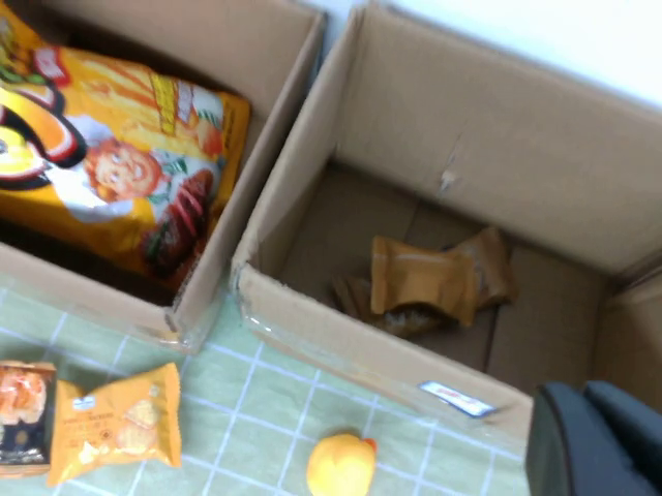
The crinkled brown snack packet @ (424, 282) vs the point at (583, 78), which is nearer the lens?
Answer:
The point at (583, 78)
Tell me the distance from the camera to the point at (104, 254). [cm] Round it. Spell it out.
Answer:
Forty-four centimetres
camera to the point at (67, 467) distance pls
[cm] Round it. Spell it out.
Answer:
Forty-two centimetres
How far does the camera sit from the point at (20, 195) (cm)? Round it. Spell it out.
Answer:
Forty-one centimetres
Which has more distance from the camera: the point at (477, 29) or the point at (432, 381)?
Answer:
The point at (477, 29)
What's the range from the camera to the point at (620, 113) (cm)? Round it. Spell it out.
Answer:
Thirty-seven centimetres
